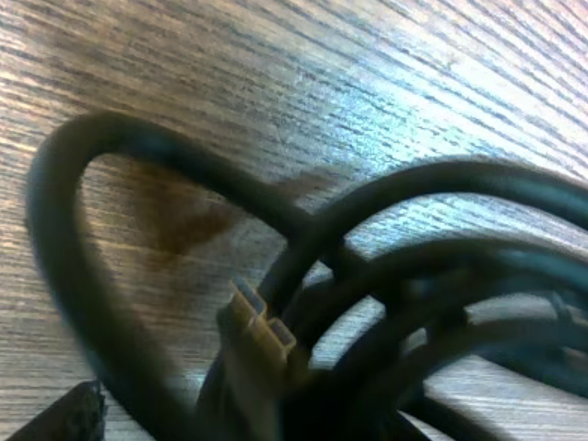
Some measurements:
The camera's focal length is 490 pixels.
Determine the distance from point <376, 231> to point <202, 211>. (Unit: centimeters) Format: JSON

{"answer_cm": 4.7}

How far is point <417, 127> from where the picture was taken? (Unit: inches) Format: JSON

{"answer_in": 4.6}

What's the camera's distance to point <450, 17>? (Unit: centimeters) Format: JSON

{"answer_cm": 10.8}

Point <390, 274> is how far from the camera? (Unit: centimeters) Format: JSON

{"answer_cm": 10.5}

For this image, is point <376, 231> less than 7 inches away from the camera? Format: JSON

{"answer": true}

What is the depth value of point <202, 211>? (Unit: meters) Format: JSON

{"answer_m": 0.098}

